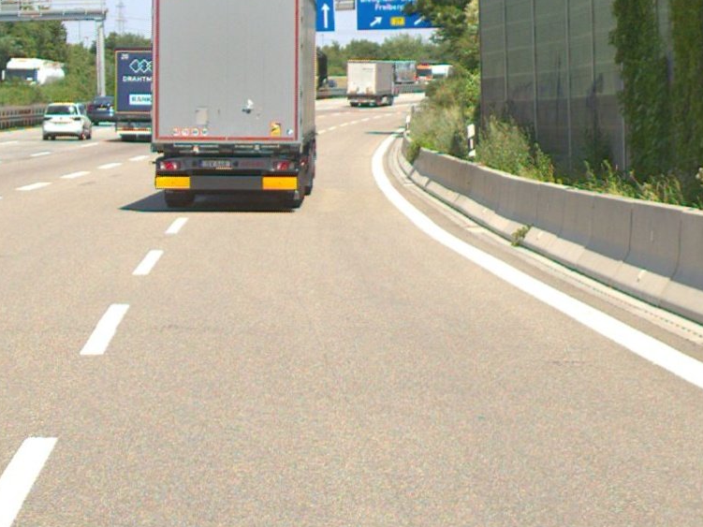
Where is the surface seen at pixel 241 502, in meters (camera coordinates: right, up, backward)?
(-0.46, -0.98, -13.34)

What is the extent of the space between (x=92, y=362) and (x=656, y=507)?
27.2 feet

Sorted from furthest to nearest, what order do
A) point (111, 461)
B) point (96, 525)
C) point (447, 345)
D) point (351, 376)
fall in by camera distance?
1. point (447, 345)
2. point (351, 376)
3. point (111, 461)
4. point (96, 525)

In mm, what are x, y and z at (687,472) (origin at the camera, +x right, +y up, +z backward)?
(1494, -920, -14298)

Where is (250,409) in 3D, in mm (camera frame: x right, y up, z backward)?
(-554, -796, -17657)

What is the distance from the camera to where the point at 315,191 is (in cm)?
5312

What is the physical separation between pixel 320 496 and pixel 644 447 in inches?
111

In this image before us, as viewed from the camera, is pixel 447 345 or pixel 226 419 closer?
pixel 226 419

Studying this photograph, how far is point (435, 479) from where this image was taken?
14.1 meters

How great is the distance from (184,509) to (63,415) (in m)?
4.24

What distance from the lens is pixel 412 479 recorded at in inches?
553

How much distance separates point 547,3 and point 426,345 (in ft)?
129

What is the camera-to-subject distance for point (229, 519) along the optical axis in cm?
1259

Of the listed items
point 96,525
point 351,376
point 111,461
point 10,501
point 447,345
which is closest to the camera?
point 96,525

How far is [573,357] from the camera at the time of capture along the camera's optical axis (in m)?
21.6

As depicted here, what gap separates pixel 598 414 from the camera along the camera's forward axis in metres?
17.3

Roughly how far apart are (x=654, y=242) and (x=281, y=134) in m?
22.6

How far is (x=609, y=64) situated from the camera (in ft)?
177

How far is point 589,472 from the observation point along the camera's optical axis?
47.2 ft

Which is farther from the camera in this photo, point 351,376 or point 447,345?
point 447,345

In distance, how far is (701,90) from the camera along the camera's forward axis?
40542mm

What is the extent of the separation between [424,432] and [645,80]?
3253 cm

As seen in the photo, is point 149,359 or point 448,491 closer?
point 448,491
